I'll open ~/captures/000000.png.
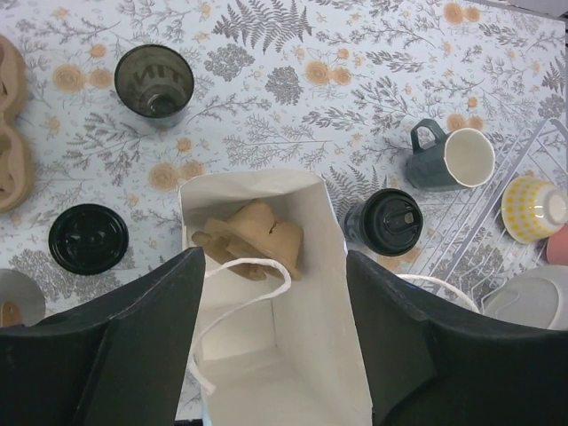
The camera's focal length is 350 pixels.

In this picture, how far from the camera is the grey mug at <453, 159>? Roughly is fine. 50 cm
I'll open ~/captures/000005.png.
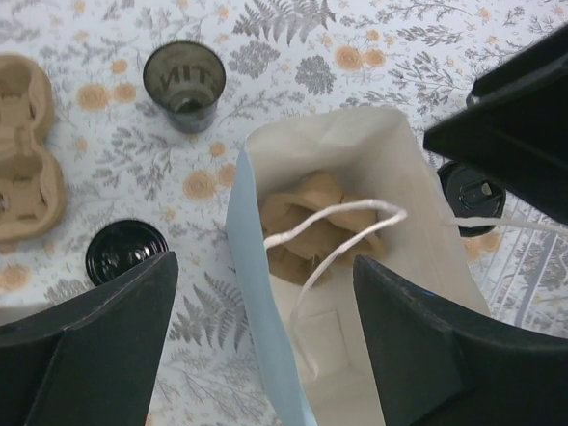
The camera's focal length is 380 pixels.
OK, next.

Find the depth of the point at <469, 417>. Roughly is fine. 7 cm
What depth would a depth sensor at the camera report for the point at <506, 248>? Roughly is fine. 54 cm
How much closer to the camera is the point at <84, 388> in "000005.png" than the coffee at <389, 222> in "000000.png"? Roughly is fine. 37 cm
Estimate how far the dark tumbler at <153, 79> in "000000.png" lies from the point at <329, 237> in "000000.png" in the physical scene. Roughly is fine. 35 cm
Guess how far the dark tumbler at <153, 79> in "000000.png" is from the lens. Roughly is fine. 47 cm
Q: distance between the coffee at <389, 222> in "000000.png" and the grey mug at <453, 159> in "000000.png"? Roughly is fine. 15 cm
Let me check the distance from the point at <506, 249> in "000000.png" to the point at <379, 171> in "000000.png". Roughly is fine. 28 cm
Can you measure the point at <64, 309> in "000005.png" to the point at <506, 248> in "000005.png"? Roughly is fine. 58 cm
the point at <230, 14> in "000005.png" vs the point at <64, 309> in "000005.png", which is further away the point at <230, 14> in "000005.png"
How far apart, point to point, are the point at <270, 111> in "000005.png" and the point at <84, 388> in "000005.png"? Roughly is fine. 48 cm
